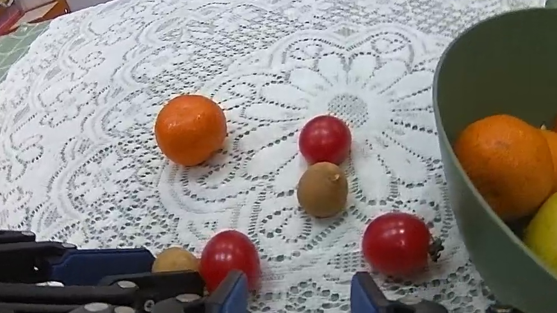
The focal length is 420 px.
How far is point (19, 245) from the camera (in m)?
0.17
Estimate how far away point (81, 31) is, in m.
0.49
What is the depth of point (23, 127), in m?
0.35
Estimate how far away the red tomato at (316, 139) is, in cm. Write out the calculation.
Physical size ≈ 3.0 cm
Opposite edges: (298, 139), (351, 140)
Apparent size = √((351 − 298)² + (140 − 139)²) = 53 px
Depth = focal length × physical size / apparent size = 420 × 3.0 / 53 = 23.8 cm
